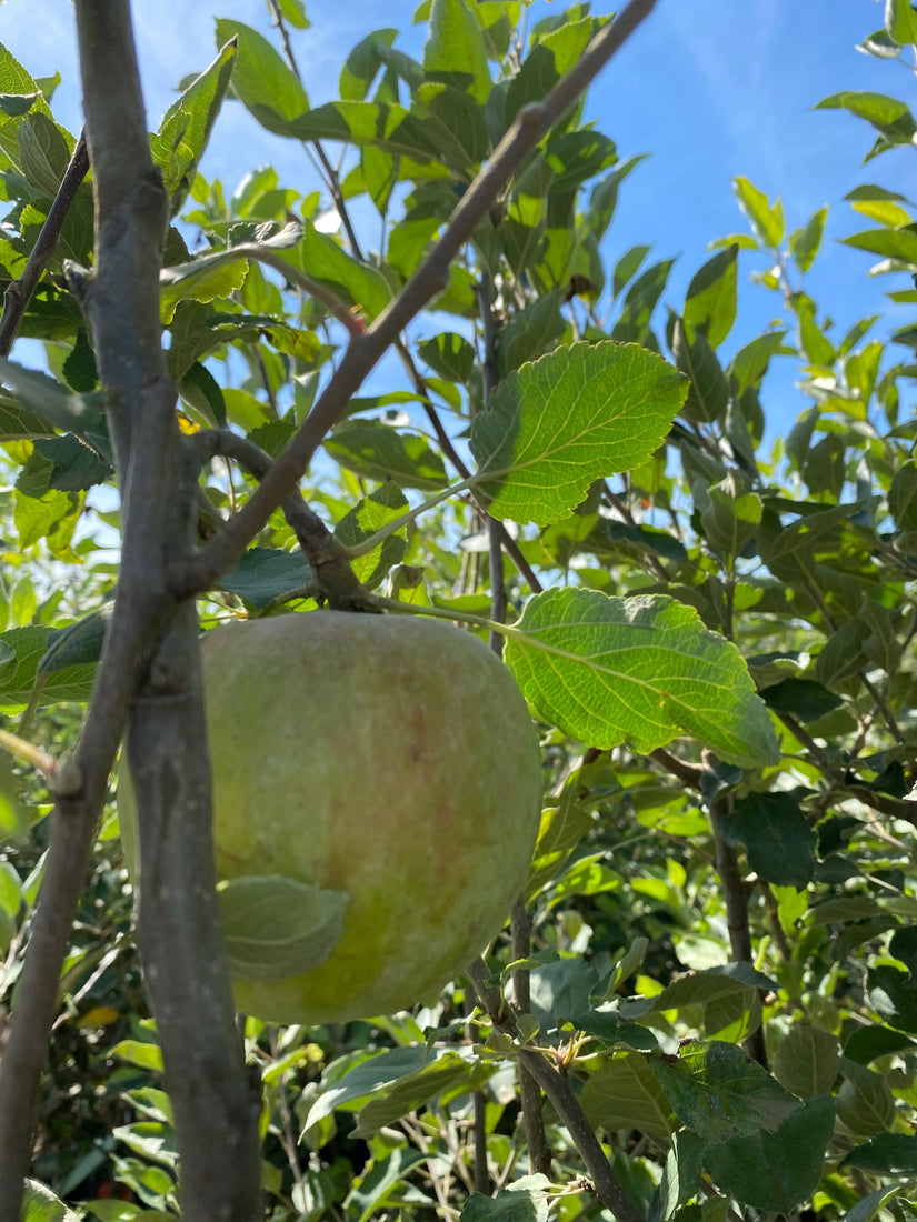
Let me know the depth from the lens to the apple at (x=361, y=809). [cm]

It's roughly 25.9cm from the lens.

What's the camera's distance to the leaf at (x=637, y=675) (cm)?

It's about 32.0cm away.

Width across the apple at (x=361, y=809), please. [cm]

Something like 8.0cm.

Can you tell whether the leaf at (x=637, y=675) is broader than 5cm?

no

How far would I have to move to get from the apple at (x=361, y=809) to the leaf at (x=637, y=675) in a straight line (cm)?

roughly 8.7cm

